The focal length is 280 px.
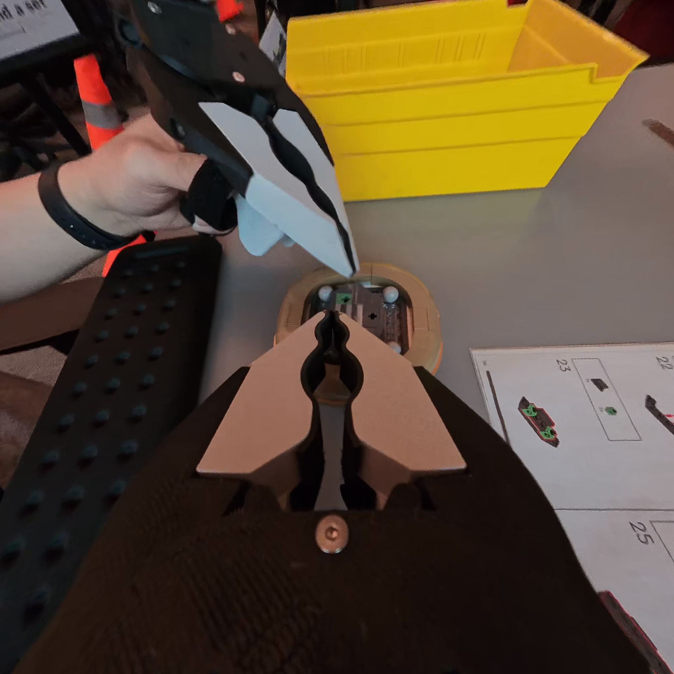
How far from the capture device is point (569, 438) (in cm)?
17.0

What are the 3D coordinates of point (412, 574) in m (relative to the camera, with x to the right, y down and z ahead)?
(0.012, 0.038, 0.045)

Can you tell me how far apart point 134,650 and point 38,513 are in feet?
0.59

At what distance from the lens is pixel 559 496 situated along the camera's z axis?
0.15m

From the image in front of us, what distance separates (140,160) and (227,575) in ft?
0.66

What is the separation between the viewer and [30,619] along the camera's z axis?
128mm

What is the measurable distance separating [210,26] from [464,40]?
1.127 feet

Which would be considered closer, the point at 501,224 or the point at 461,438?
the point at 461,438

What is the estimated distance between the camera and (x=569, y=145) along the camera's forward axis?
256 millimetres

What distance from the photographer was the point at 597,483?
15.7 centimetres

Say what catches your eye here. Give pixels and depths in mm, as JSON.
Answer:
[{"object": "orange traffic cone", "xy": [96, 98], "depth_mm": 777}, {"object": "lego build", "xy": [424, 310], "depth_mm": 164}, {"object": "black wristband", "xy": [69, 218], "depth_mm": 196}, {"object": "yellow bin", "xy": [456, 127], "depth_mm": 241}]

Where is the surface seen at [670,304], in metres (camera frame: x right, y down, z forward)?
(0.252, -0.025, 0.214)

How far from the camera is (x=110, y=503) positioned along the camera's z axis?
0.15 meters

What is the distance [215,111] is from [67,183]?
0.436 feet

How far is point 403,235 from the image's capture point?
276mm

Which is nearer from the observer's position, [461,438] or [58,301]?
[461,438]

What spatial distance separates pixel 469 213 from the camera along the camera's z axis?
285 mm

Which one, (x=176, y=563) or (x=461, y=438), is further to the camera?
(x=461, y=438)
